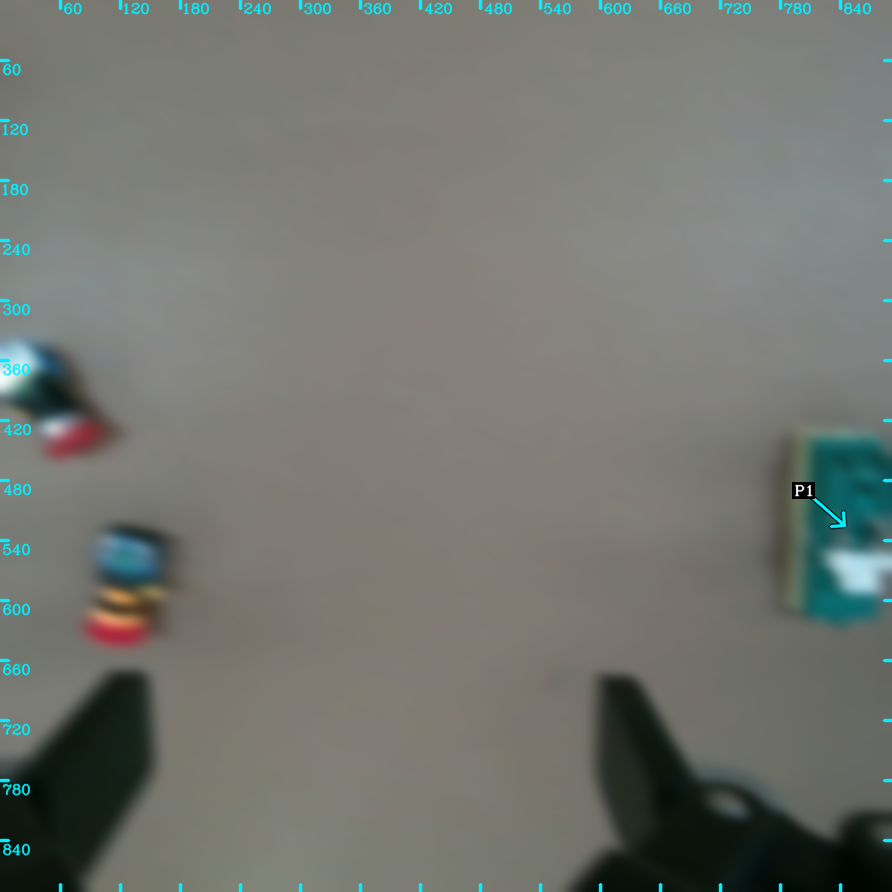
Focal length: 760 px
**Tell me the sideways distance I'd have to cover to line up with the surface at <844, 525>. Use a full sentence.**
Seen from the wrist camera, the surface at <844, 525> is offset from the fingertips by 0.278 metres to the right.

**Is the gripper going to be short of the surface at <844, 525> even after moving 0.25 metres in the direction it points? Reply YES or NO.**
YES

